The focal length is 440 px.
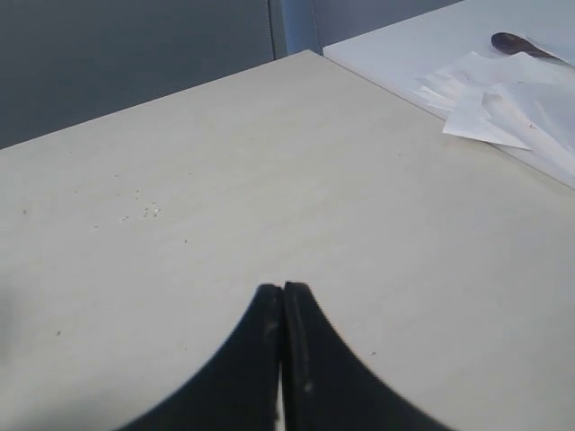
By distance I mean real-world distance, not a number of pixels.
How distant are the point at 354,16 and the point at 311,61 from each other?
0.399 m

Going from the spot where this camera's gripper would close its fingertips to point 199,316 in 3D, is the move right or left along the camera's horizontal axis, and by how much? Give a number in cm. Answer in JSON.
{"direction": "left", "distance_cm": 6.4}

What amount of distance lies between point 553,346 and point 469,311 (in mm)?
50

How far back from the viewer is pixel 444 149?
44.5 cm

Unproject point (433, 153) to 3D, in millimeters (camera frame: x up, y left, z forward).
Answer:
(44, -147, 444)

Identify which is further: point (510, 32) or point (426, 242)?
point (510, 32)

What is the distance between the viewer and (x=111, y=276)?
37.6 cm

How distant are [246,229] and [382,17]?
2.636 feet

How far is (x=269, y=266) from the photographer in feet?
1.170

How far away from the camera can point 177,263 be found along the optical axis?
375 mm

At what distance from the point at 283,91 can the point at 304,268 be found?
32.9cm

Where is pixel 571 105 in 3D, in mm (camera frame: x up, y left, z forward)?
(90, -280, 438)

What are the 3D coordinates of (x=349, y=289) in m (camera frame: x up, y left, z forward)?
(-0.068, -0.046, 0.327)

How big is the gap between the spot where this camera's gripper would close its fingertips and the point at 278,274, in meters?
0.231

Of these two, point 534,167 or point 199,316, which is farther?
point 534,167

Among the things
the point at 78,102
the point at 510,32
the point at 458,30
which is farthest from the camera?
the point at 78,102

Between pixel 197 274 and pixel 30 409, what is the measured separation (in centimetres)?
14.0

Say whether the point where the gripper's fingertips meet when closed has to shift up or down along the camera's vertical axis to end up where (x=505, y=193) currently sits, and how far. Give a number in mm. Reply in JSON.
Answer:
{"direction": "up", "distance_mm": 35}

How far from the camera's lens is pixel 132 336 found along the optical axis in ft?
1.064

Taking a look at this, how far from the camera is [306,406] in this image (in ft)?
0.214

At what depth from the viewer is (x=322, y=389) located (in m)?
0.070

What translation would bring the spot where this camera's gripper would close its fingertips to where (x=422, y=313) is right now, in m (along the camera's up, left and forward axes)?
(-0.047, -0.093, 0.182)

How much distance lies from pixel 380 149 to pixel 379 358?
23.9 cm

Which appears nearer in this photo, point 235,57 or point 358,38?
point 358,38

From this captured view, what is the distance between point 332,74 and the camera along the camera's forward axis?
0.625 metres

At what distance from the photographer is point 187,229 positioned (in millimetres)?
409

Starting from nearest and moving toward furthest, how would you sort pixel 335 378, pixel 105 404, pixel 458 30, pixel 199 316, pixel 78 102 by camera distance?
pixel 335 378, pixel 105 404, pixel 199 316, pixel 458 30, pixel 78 102
